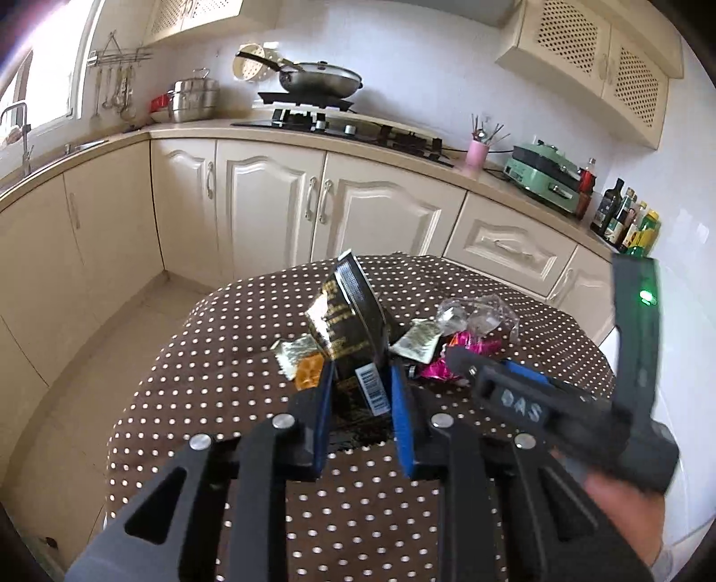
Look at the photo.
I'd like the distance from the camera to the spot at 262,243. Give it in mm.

I'd estimate 945 mm.

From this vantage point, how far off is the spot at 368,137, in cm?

It's 84.6 cm away.

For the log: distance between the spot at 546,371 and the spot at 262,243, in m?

Straight line: 0.939 m.

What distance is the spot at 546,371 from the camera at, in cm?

Its depth is about 25.5 cm.

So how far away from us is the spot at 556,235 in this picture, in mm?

I'd estimate 666 mm.

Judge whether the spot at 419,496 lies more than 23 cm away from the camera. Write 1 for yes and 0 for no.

0

